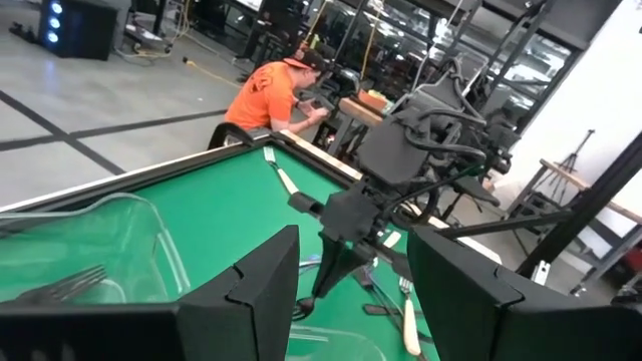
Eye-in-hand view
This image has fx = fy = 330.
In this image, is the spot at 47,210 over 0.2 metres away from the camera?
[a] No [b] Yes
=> b
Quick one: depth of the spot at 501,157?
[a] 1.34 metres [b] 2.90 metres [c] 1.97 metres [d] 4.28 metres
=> c
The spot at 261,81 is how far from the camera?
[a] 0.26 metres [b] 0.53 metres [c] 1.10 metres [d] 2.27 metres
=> d
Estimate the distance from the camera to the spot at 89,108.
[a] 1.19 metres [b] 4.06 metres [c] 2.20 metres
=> c
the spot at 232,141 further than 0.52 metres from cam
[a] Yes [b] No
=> a
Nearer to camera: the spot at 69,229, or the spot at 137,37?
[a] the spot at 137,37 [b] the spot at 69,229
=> b
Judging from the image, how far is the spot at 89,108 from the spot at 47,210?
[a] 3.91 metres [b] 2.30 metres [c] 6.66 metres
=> b
